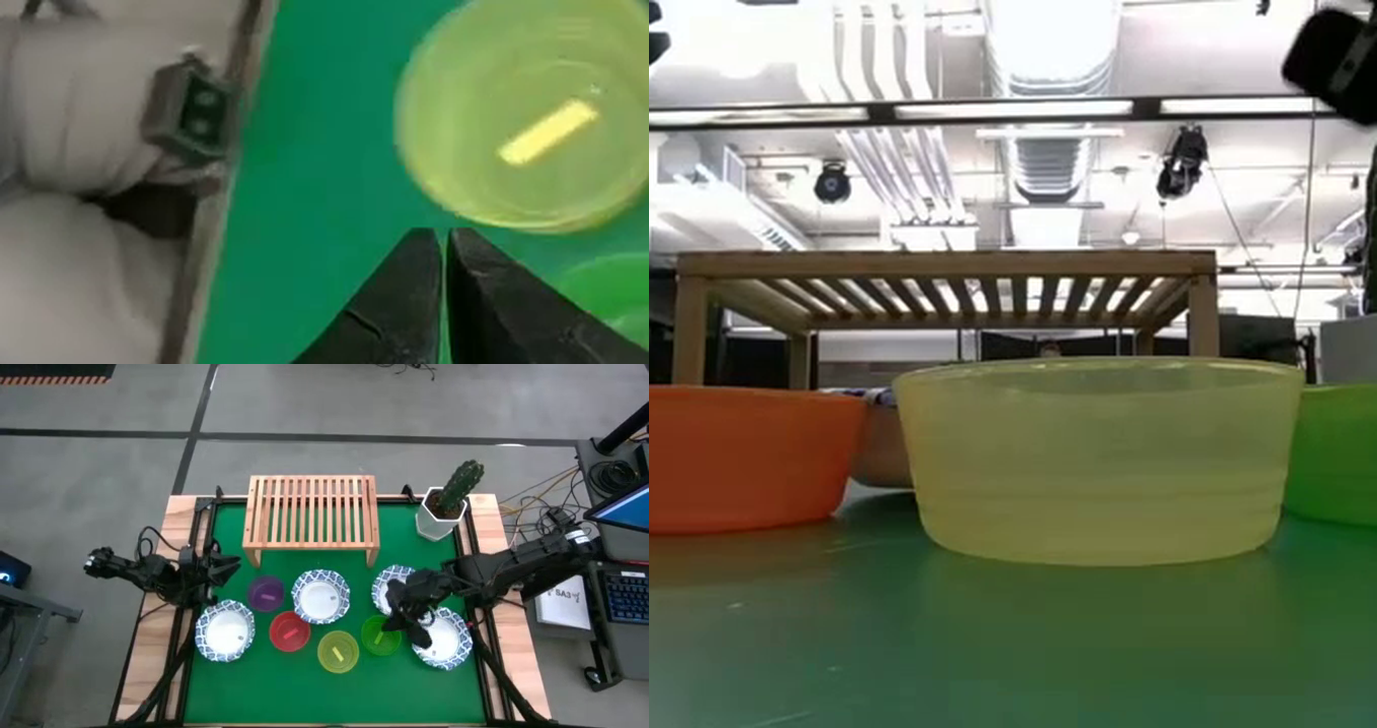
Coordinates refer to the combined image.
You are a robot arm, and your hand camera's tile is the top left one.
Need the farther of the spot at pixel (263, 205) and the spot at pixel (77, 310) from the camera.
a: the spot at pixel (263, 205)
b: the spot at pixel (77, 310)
b
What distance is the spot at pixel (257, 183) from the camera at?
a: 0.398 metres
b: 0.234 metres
a
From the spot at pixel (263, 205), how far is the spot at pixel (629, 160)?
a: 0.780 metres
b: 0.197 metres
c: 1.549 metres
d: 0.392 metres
b
